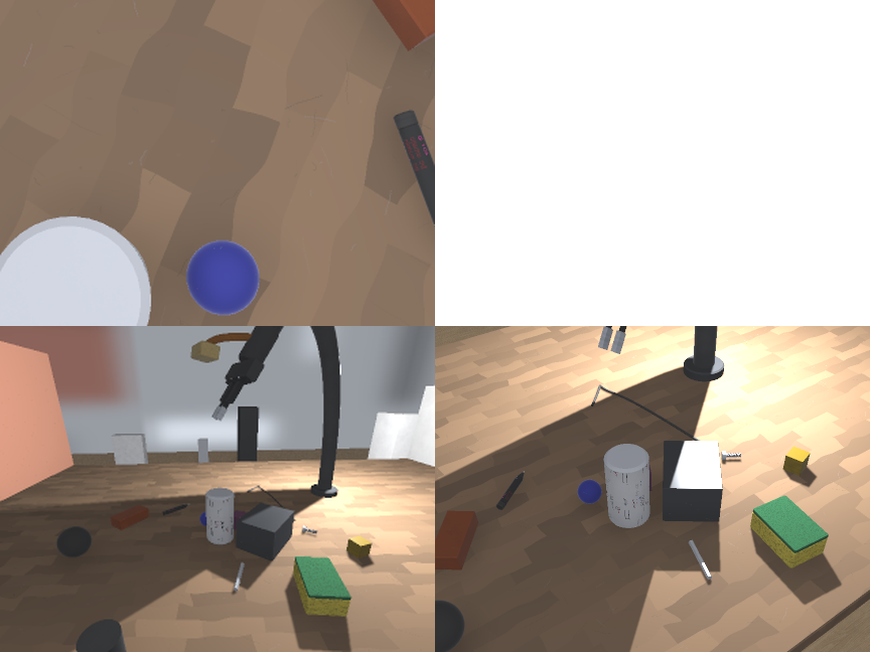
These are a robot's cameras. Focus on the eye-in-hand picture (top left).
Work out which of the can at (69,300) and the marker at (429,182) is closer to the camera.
can
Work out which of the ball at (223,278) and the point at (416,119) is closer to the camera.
ball at (223,278)
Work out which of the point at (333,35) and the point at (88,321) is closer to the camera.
point at (88,321)
